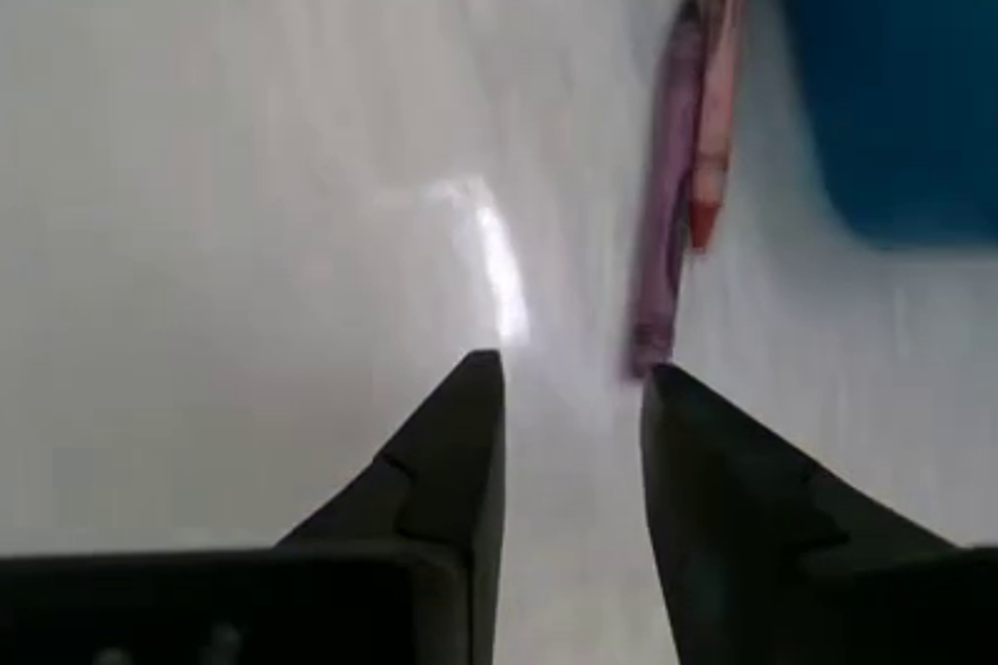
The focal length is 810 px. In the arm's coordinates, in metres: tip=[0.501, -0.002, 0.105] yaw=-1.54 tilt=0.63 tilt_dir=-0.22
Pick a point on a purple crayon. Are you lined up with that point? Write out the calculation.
Purple crayon: pixel (666, 183)
Where the gripper would land if lowered vertically: (485, 422)
Offset right in the picture ≈ 0.045 m
Offset up in the picture ≈ 0.059 m
Picture right, in the arm's axes = (cos(yaw), sin(yaw)) = (cos(-1.54), sin(-1.54)) = (0.031, -1.000)
Picture up, in the arm's axes = (-sin(yaw), cos(yaw)) = (1.000, 0.031)
Move = offset right × picture right + offset up × picture up = 0.045 × (0.031, -1.000) + 0.059 × (1.000, 0.031) = (0.060, -0.043) m
Goal = tip + move = (0.501, -0.002) + (0.060, -0.043) = (0.561, -0.045) m
Distance to move = √(0.060² + (-0.043)²) = 0.074 m
Lined up (within 0.02 m)? 0.074 ≥ 0.02, so no
